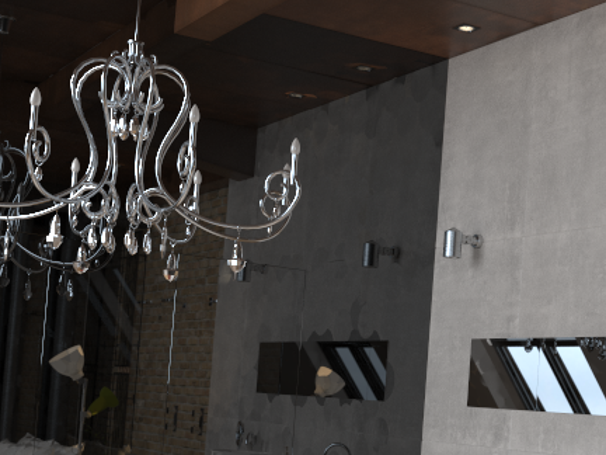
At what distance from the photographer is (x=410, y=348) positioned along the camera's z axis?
7.18m

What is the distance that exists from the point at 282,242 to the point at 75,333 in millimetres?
1253

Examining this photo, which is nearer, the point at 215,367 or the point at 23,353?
the point at 23,353

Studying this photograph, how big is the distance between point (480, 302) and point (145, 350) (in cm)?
184

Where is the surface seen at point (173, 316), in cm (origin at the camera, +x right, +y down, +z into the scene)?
(-67, 47, 655)

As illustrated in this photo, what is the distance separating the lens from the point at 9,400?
6133mm

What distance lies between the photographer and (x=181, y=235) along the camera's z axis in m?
6.61

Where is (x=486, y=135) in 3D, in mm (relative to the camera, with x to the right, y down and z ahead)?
(1029, -515, 7008)

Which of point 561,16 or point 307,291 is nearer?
point 561,16

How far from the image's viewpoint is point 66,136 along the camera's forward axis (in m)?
6.39

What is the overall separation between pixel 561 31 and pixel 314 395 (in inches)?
92.9

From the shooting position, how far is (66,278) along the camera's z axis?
6.32 m

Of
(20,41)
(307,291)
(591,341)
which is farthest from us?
(307,291)

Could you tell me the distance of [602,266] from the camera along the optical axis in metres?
5.94

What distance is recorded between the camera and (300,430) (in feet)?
22.4

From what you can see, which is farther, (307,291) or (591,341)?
(307,291)

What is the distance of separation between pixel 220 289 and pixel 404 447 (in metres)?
1.45

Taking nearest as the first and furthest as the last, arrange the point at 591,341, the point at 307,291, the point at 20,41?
the point at 591,341
the point at 20,41
the point at 307,291

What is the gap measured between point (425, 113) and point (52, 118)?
2199 mm

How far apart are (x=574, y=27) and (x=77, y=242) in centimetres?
275

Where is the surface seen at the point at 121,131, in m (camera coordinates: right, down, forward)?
(-0.73, -0.38, 5.19)

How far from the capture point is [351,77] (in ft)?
23.5

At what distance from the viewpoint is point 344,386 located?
22.9ft
